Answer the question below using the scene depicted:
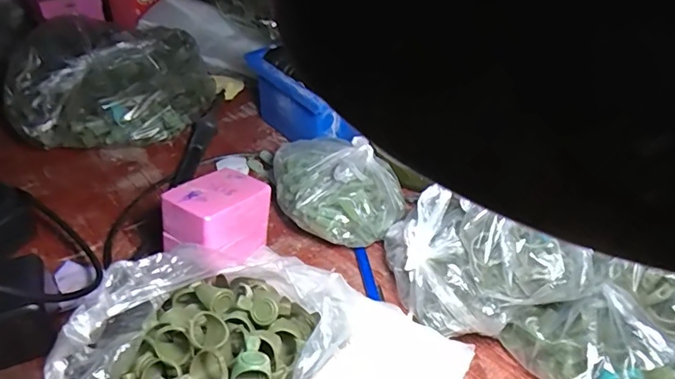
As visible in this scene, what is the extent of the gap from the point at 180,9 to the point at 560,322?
1.987 feet

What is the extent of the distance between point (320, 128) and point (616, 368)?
1.012ft

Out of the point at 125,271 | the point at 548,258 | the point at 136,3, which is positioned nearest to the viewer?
the point at 125,271

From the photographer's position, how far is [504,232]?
0.332 metres

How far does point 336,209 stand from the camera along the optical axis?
1.328ft

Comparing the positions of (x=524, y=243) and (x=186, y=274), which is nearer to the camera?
(x=186, y=274)

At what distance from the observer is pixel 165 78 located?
0.515 m

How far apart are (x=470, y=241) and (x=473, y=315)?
1.99 inches

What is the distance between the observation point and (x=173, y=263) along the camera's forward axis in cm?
28.1

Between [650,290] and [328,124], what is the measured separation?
0.975 feet

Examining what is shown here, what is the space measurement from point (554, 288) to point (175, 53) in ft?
1.415

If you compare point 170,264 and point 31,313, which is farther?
point 31,313

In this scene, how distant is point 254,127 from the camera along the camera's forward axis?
54.9 centimetres

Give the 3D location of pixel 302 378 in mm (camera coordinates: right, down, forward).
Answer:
(-17, 93, 248)

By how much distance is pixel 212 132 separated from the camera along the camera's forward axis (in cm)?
52.0

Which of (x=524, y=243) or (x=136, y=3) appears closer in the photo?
(x=524, y=243)

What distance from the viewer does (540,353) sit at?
0.340m

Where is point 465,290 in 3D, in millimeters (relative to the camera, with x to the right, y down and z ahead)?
(87, 69, 343)

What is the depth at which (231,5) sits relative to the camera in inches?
25.56

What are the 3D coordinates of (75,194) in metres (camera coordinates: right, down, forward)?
(-0.240, 0.004, 0.460)

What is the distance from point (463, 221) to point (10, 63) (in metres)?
0.465

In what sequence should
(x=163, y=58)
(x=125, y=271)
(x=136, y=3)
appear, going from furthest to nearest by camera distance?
1. (x=136, y=3)
2. (x=163, y=58)
3. (x=125, y=271)

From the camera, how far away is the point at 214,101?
0.569m
